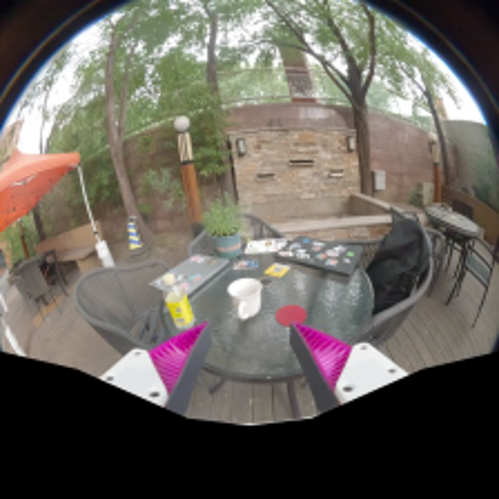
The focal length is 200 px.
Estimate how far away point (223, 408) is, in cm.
110.8
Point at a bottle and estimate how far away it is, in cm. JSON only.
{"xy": [177, 301], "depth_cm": 51.8}
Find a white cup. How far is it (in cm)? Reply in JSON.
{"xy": [248, 304], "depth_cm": 56.7}
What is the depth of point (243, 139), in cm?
320.1
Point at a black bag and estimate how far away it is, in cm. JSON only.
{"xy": [402, 259], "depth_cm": 70.1}
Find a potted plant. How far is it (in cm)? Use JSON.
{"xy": [221, 221], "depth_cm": 95.1}
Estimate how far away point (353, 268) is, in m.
0.715
